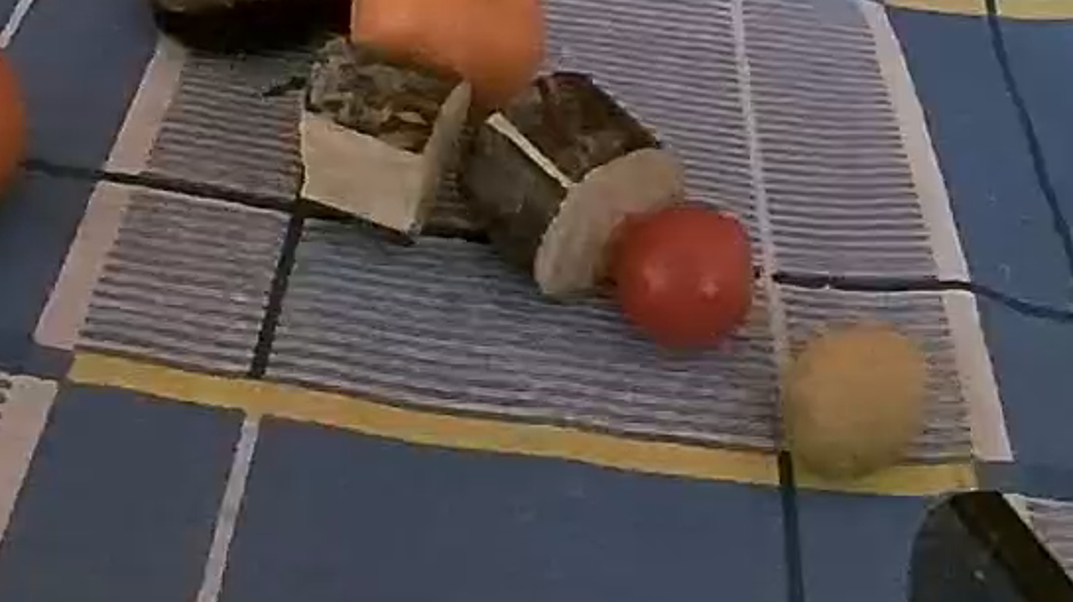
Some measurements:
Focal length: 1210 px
5 cm wide hole, the red tomato at [682, 270] pass or not
Yes or no?
Answer:
Yes.
